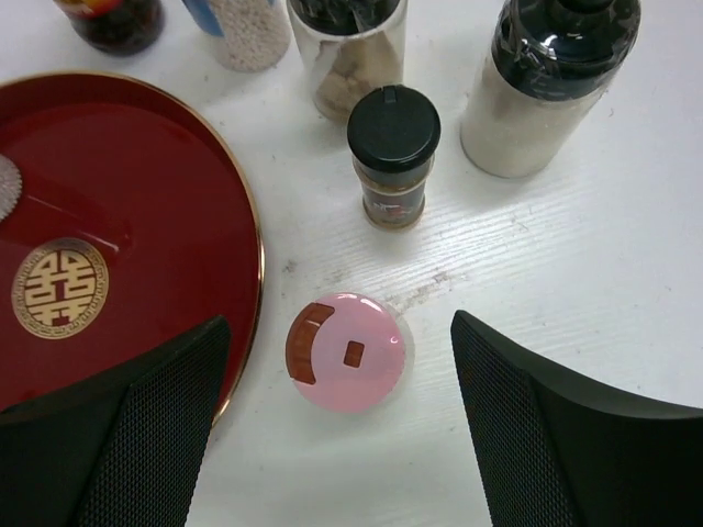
The actual distance between pixel (493,200) and pixel (511,141) is close to 2 inches.
Pixel (215,224) appears at a camera distance of 12 inches.
Measured in 3D, the distance from pixel (126,371) to pixel (215,224) is 8 inches.
The difference in camera distance, pixel (493,200) minus pixel (511,141), is 2 inches.
The z-distance from the camera to pixel (661,112) is 11 inches.
